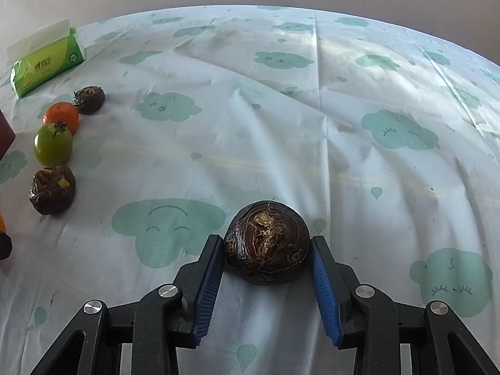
In a left-right flipped copy of this picture, which side would the dark brown fruit @ x=267, y=240 be on relative to the green tomato @ x=53, y=143, right or left?
left

Always grabbing the rightmost remaining item in view, which of the green tomato @ x=53, y=143 or the dark brown fruit @ x=267, y=240 gets picked second?
the green tomato

